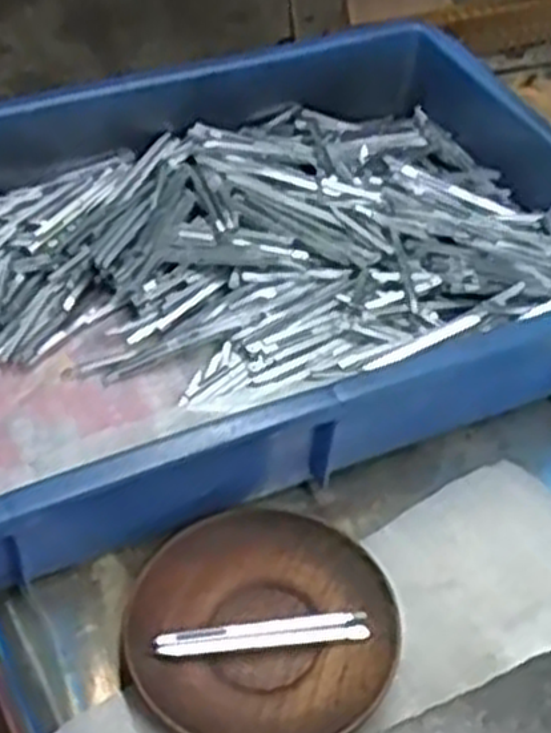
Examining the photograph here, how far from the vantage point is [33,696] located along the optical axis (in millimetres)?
418

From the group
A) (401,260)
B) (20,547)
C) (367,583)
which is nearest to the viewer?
(20,547)

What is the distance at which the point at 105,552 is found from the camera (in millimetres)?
457

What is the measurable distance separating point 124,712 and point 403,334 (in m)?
0.237

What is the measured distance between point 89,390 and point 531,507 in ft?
0.754

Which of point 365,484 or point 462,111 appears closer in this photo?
point 365,484

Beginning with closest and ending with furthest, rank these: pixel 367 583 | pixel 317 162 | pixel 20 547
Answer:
pixel 20 547
pixel 367 583
pixel 317 162

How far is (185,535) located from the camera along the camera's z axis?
1.491ft

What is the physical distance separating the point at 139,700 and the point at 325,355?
198mm

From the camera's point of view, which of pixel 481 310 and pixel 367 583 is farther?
pixel 481 310

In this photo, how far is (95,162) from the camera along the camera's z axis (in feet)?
1.988

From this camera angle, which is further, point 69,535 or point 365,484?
point 365,484

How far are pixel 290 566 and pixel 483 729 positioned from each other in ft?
0.417

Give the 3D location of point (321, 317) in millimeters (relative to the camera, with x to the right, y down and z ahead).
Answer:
(24, -26, 539)

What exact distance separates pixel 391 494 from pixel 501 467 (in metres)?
0.057

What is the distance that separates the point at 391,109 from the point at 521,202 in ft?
0.416

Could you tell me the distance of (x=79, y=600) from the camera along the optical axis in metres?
0.443

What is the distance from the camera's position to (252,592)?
445 mm

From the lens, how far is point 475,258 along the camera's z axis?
1.795ft

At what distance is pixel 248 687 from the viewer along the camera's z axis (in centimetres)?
41.1

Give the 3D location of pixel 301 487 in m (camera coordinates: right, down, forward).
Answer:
(0.013, 0.060, 0.492)

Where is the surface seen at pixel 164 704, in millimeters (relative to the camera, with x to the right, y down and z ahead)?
(-45, 138, 403)

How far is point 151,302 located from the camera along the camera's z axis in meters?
0.549
